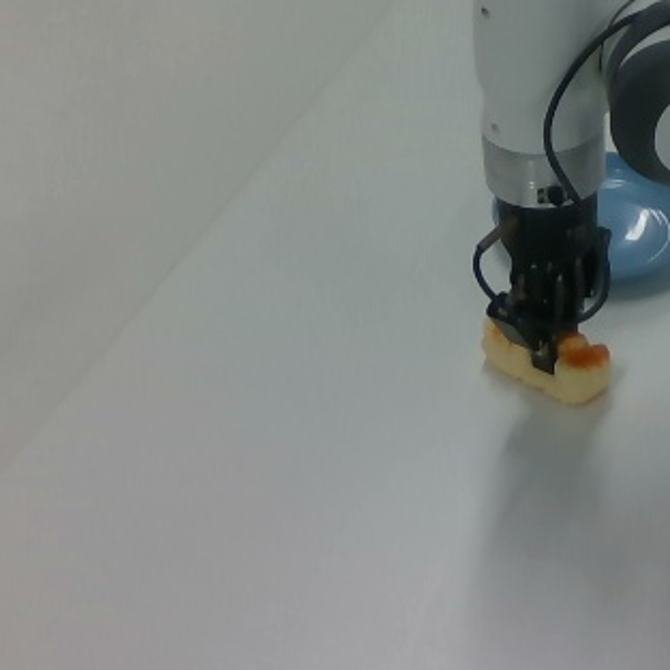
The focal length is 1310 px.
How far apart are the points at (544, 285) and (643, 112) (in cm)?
22.9
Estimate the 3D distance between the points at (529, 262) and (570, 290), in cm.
7.9
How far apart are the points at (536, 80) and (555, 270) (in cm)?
18.4
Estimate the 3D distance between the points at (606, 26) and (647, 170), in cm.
10.8
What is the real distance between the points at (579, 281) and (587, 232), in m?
0.07
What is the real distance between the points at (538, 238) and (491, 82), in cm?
13.2
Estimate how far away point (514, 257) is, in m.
0.96
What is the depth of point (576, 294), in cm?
101.4
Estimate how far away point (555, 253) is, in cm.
94.0
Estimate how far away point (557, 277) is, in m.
0.97
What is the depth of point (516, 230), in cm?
93.7
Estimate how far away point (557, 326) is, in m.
1.06
